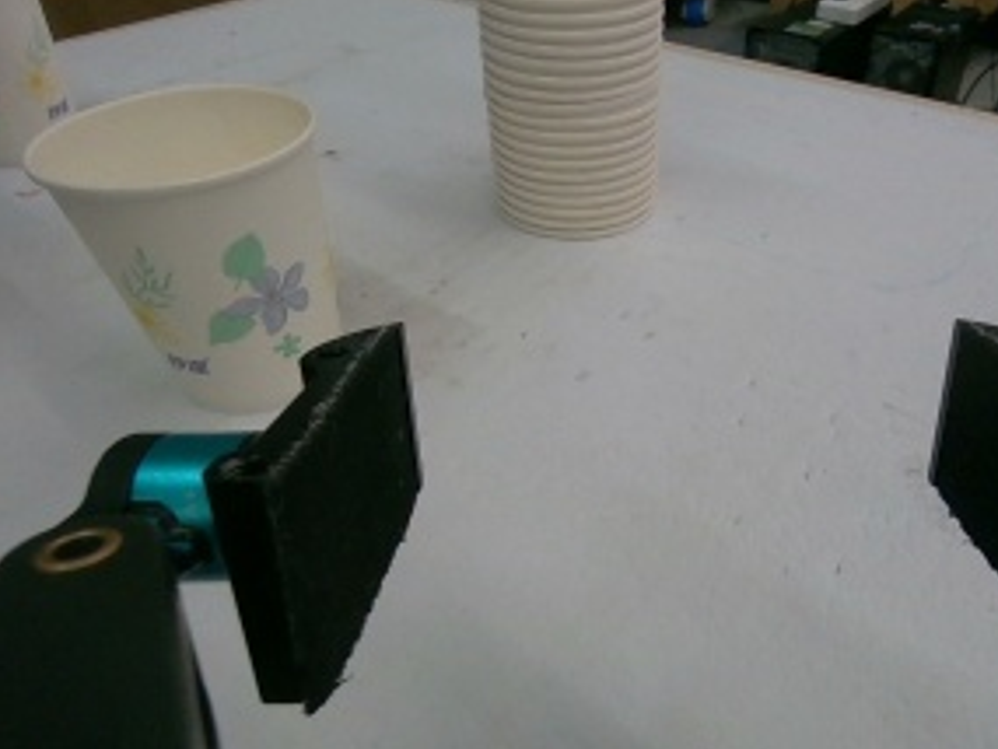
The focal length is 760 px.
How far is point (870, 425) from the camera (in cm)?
23.5
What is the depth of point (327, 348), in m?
0.102
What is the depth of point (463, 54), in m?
0.502
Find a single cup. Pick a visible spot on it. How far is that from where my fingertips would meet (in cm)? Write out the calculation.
Where the fingertips would meet: pixel (675, 456), depth ≈ 11.2 cm
Single cup: pixel (197, 239), depth ≈ 19.5 cm
Forward = object depth - fingertip depth = 19.5 - 11.2 = 8.3 cm
Right of the fingertips ≈ -11.6 cm
Down from the fingertips ≈ -5.1 cm
Total distance = √(forward² + right² + down²) = √(8.3² + (-11.6)² + (-5.1)²) = 15.1 cm
